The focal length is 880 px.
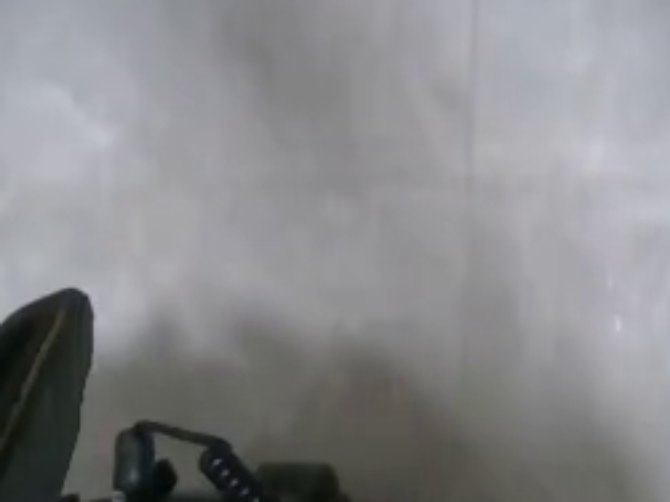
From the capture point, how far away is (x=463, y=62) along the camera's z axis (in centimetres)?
75.4

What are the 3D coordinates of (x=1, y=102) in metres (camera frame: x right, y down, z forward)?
(-0.319, -0.140, 0.864)

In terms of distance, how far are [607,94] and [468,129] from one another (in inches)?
4.55

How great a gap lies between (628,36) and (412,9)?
0.594 feet

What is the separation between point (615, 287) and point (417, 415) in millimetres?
196

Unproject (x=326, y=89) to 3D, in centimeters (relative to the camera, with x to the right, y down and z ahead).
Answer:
(-0.6, -14.0, 78.3)

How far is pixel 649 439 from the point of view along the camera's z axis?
2.274 ft

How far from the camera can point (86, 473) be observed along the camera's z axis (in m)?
0.806

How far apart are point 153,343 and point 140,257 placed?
0.080m

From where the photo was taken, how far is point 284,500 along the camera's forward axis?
49.3cm

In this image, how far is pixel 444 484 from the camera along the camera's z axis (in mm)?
731

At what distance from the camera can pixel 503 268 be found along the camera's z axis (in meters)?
0.733

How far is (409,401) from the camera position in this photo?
2.440ft

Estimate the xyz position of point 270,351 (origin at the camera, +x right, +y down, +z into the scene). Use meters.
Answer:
(-0.057, 0.091, 0.779)

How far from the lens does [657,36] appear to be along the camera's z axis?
714 millimetres

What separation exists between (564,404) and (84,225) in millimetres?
470

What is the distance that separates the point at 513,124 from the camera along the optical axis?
73.9 cm

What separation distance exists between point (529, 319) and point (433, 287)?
85 mm
